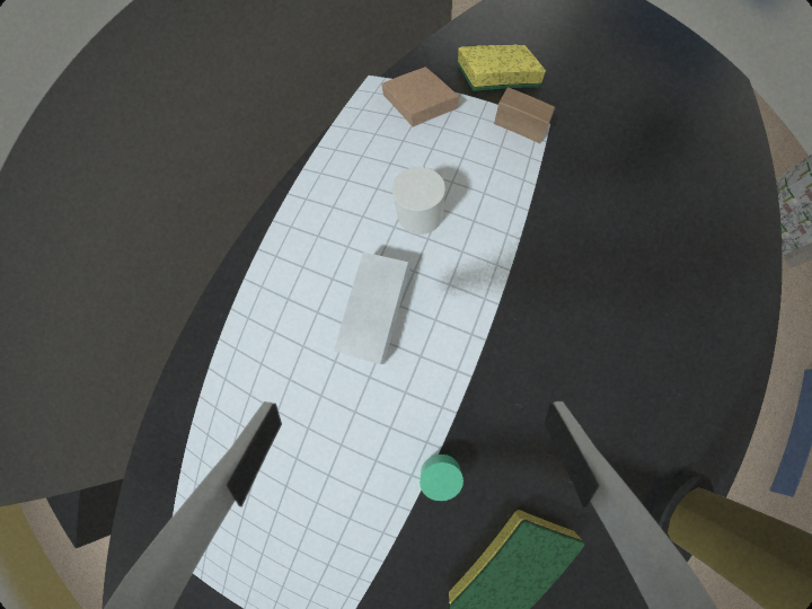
Operator: Please tell me how far I should go up or down in the tool frame to center on the block at (523, 114).
A. down: 17 centimetres
B. up: 17 centimetres
Robot: B
Operator: What forward advance puts the fingertips level with the cylinder at (441, 477)?
A. 6 centimetres
B. 3 centimetres
C. 2 centimetres
Robot: A
Operator: What is the forward (approach-axis) distance from the jaw tips to the block at (523, 114)?
A. 10 centimetres
B. 21 centimetres
Robot: B
Operator: If I want the fingers aimed exactly at the box at (420, 96), how do I shift them without going forward?
A. right: 1 centimetre / down: 19 centimetres
B. right: 1 centimetre / up: 19 centimetres
Robot: B
Operator: Question for the scene: gripper goes 10 centimetres ahead in its facing direction — is the sponge at (500, 67) still beyond it?
A. Yes
B. No
Robot: A
